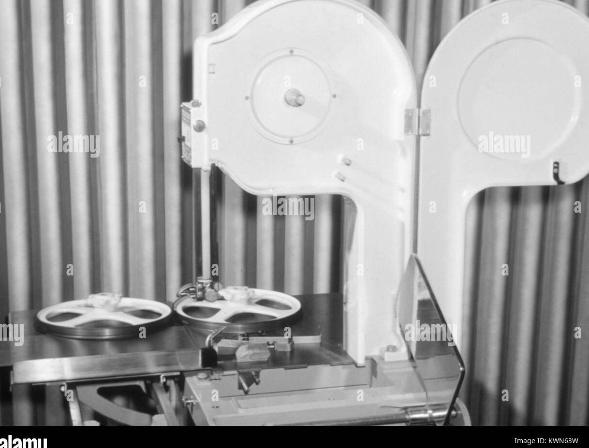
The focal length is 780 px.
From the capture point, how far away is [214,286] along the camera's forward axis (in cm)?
177

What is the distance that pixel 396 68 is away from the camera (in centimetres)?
158

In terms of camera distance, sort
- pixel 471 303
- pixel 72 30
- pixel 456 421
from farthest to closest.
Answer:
pixel 471 303 → pixel 72 30 → pixel 456 421

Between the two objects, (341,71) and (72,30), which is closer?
(341,71)

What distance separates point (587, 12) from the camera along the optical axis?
8.13 feet

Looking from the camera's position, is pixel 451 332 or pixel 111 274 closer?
pixel 451 332

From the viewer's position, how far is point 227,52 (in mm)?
1474

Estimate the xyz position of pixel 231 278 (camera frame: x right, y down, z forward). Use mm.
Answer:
(-191, 164, 2357)

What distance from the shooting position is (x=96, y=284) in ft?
7.45

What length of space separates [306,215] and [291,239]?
0.09 meters

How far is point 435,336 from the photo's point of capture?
142 centimetres

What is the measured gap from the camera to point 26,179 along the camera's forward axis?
216 cm

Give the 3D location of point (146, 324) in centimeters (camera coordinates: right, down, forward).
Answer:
(-32, 21, 166)

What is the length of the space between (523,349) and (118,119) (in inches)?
58.8

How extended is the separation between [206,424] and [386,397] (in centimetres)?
37

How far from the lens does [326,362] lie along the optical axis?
1606 millimetres

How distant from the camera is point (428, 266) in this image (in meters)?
1.65

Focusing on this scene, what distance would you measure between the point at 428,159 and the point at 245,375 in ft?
1.90

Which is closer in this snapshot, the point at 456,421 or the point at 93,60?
the point at 456,421

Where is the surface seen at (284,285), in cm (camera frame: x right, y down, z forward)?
(-3, 19, 241)

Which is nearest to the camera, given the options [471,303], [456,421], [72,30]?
[456,421]

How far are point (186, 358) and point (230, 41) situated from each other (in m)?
0.63

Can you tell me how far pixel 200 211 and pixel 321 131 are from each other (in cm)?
32
